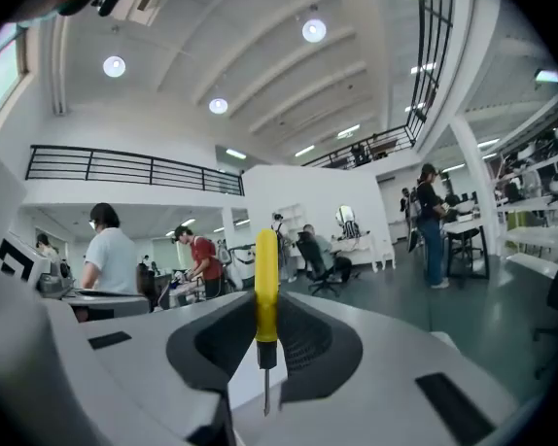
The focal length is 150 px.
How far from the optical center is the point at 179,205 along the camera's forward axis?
295.9 centimetres

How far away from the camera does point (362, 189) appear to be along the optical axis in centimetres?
290.3

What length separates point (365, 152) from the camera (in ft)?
13.400

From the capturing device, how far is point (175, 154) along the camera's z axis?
314.0cm

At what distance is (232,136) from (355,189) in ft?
14.980

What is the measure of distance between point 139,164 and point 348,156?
19.179ft

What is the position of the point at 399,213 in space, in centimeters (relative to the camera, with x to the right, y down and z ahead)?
(367.0, -29.0, 381.6)

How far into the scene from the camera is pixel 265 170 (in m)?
4.138

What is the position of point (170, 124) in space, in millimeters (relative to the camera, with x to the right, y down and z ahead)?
(-2953, -2726, 2986)

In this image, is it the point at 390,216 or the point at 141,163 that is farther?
the point at 390,216

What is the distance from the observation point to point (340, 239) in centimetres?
295.3

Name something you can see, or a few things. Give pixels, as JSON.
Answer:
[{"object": "screwdriver", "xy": [266, 288]}]

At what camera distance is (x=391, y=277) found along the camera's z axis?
1999mm

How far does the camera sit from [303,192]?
3552 mm

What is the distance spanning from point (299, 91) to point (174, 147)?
443.5 cm

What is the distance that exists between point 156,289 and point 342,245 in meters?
3.336

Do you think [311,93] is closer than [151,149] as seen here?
No

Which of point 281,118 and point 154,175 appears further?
point 281,118
